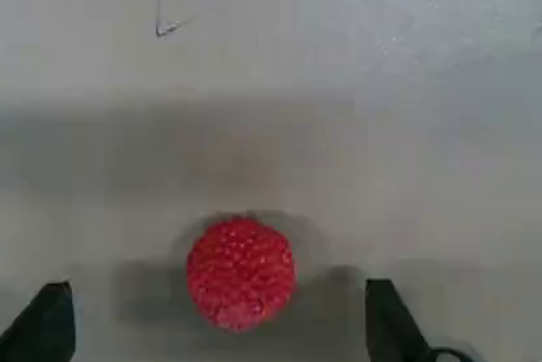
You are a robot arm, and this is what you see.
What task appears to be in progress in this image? Picking up a berry-like object
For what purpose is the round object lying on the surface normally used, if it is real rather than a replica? Eating as a fruit
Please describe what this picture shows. A red, bumpy, berry-like object rests on a plain grey surface between two dark gripper fingers at the lower edge of the view.
Work out how far the gripper fingertips are from the tiny strawberry located at (241, 270). Report lengths in cm. Reply in plain English. 1.7 centimetres, roughly.
